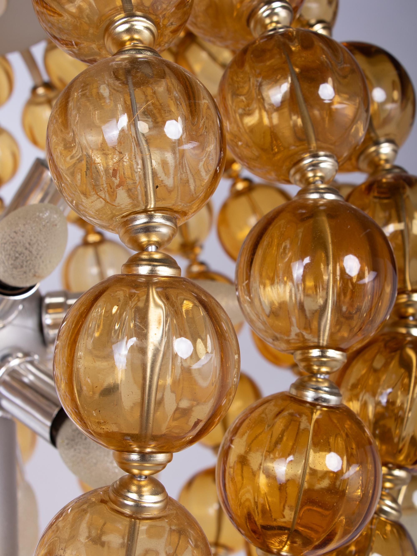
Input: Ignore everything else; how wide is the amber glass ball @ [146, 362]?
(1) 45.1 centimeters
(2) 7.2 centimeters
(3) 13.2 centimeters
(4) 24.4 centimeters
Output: 2
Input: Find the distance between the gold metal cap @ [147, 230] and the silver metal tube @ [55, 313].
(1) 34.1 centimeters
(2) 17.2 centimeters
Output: 2
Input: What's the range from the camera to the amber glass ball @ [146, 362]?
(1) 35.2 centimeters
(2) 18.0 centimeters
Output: 1
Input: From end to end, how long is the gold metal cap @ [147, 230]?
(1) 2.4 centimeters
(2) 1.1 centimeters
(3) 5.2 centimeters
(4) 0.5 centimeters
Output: 1
